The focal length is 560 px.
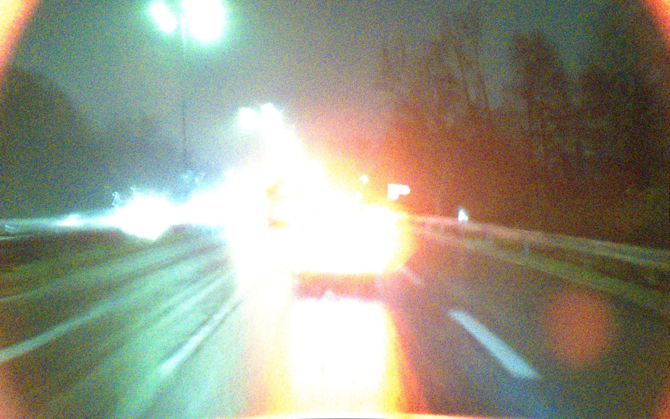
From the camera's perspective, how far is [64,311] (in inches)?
302

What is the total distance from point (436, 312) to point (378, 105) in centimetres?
2949

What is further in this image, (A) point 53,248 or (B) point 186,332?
(A) point 53,248

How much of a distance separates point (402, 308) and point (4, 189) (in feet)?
118

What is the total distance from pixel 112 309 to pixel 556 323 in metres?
6.06

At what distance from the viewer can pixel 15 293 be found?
907cm

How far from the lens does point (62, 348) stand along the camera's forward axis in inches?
232

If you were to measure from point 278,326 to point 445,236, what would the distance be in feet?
64.9

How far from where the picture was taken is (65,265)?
1259 cm

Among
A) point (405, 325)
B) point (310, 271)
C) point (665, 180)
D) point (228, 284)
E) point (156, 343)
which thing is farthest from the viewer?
point (665, 180)

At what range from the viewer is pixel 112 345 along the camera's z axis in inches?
235

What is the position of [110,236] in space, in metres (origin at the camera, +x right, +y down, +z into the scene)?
(-6.67, 0.83, 16.29)

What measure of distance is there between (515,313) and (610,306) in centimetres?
177

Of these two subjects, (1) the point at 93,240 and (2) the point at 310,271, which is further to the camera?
(1) the point at 93,240

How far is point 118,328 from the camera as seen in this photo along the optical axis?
674cm

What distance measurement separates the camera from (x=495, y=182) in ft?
122

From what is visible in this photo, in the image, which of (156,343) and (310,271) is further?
(310,271)

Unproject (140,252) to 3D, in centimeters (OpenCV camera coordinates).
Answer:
(-578, 127, 1628)

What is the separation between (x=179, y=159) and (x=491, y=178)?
58.8 feet

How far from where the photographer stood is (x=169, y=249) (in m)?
17.2

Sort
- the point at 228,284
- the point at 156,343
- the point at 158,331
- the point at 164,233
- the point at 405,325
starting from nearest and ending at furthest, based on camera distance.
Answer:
1. the point at 156,343
2. the point at 158,331
3. the point at 405,325
4. the point at 228,284
5. the point at 164,233

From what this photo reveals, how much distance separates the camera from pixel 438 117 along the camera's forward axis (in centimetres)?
3158

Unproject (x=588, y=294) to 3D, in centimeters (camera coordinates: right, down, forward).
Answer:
(435, 147, 987)
